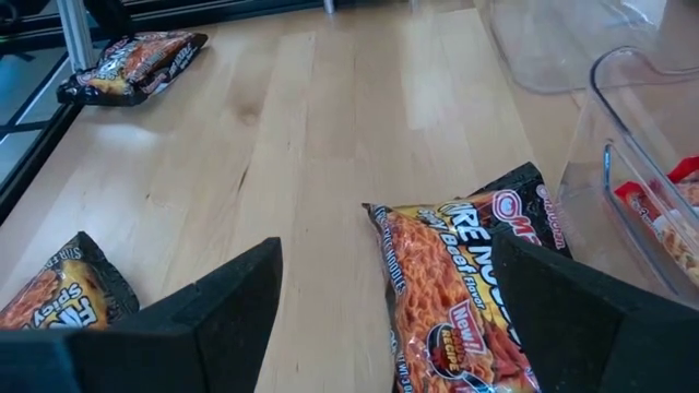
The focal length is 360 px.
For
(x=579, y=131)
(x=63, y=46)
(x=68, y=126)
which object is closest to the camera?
(x=579, y=131)

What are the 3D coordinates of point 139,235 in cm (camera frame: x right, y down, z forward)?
(-17.0, 3.2, 28.7)

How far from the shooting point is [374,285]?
0.232 metres

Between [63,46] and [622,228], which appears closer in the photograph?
[622,228]

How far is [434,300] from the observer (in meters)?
0.183

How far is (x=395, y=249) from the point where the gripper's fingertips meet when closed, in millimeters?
101

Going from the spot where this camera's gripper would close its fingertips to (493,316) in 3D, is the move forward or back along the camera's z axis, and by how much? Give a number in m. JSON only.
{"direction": "forward", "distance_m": 0.068}

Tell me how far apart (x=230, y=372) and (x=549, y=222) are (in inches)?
8.32

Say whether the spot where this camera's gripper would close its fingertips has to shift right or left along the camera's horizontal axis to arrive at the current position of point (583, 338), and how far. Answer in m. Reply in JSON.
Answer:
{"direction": "right", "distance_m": 0.037}

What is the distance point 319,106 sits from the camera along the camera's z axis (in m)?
0.347

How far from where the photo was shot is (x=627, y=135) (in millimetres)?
268

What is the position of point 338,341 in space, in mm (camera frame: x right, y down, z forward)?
(-6, 88, 214)

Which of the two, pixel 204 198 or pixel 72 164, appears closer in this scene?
pixel 204 198

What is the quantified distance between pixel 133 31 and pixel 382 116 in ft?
1.340

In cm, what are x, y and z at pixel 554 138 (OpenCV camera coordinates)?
(16.4, -4.6, 27.9)

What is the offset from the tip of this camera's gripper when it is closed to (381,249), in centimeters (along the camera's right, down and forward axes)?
(1.1, 1.5, 11.4)

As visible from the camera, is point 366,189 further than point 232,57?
No

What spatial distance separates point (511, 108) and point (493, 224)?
144mm

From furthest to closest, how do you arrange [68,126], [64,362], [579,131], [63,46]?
1. [63,46]
2. [68,126]
3. [579,131]
4. [64,362]

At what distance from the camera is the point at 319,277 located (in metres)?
0.241

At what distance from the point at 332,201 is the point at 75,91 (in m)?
0.332

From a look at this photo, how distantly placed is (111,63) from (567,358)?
476 millimetres

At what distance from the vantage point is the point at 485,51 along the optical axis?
1.166ft

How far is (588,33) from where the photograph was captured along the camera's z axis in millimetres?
345

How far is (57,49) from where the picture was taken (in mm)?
507

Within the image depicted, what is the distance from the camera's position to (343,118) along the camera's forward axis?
33.1cm

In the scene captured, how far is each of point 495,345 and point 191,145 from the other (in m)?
0.307
